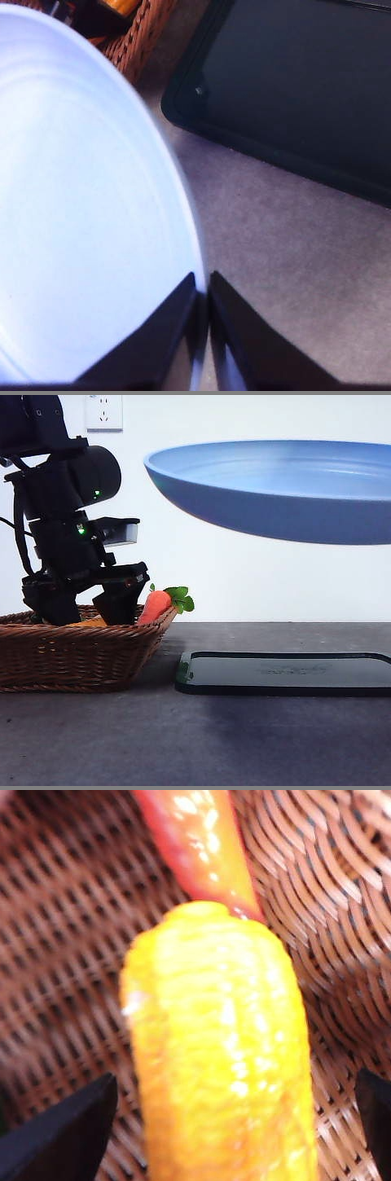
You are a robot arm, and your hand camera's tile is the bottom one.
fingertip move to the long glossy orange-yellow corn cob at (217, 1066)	0.01 m to the left; 0.02 m up; 0.02 m back
